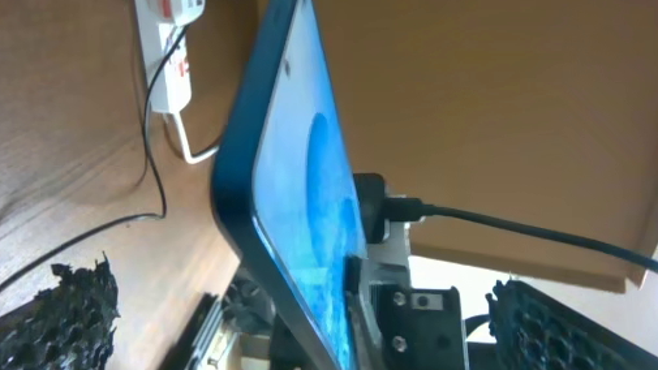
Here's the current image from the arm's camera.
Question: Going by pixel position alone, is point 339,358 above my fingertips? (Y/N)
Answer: N

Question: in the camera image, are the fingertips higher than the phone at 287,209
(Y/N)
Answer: N

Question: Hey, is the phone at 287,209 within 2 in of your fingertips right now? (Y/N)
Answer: Y

